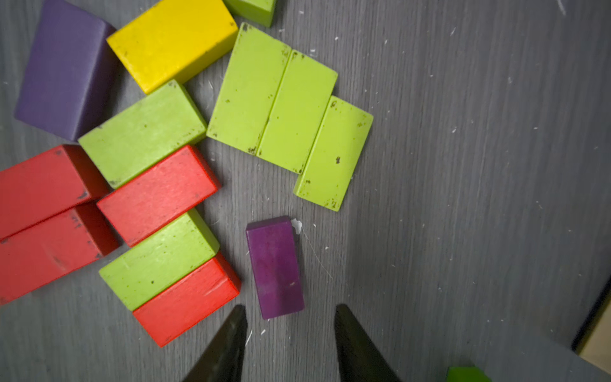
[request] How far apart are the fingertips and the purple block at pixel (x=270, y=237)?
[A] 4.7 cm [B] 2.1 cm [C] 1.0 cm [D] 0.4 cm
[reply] A
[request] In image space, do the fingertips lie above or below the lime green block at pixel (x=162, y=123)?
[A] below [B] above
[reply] A
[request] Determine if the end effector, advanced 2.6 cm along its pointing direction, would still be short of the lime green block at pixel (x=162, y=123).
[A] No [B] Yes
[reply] B
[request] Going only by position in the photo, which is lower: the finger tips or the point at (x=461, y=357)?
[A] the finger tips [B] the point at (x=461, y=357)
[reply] B
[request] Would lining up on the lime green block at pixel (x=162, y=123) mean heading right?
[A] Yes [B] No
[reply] B
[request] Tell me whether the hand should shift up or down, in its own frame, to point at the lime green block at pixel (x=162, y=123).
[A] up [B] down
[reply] A
